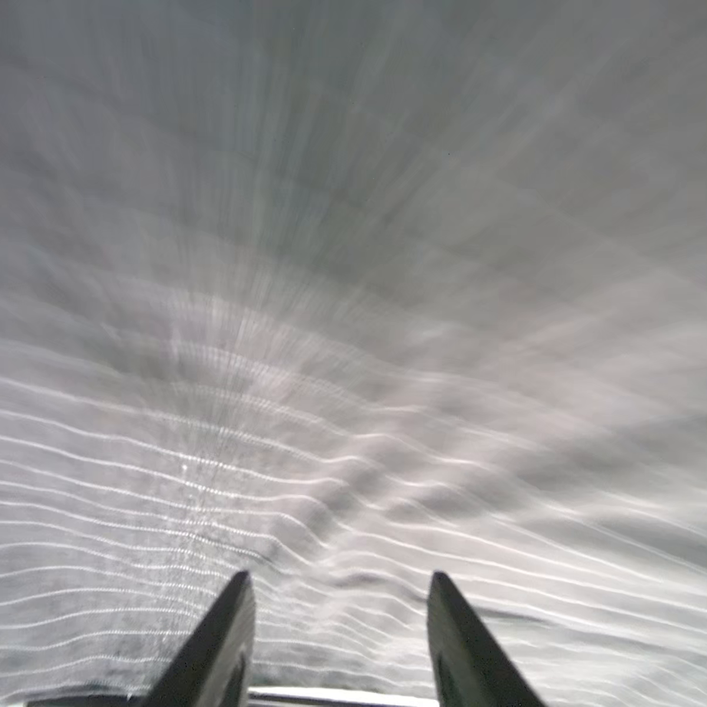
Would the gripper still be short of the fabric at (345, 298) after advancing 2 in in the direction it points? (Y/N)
N
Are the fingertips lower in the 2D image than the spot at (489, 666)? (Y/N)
N
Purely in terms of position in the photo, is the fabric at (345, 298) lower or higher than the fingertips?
higher
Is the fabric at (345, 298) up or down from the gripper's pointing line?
up
